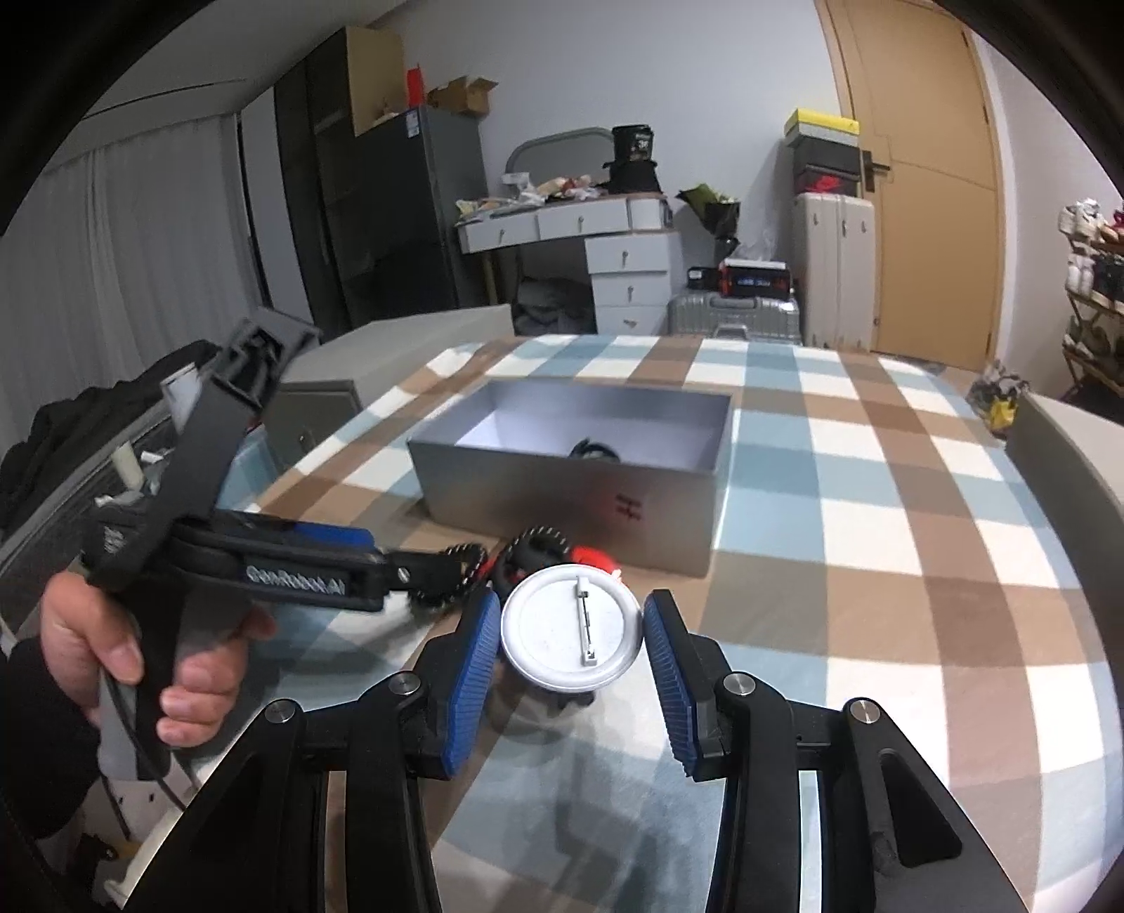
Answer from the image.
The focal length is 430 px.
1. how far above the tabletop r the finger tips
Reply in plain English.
The tips are 65 mm up.
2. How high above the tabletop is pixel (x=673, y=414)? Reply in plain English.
Its height is 45 mm.
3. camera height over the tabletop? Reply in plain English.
The camera is at 167 mm.
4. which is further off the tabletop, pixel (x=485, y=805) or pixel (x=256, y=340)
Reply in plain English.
It's pixel (x=256, y=340).
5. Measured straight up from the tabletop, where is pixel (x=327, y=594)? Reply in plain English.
It's 76 mm up.
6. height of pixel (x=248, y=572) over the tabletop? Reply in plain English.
Its height is 97 mm.
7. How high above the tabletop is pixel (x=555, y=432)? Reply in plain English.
Its height is 24 mm.
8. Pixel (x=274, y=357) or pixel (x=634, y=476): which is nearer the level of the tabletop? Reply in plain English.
It's pixel (x=634, y=476).
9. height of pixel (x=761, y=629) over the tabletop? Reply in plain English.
Its height is 0 mm.
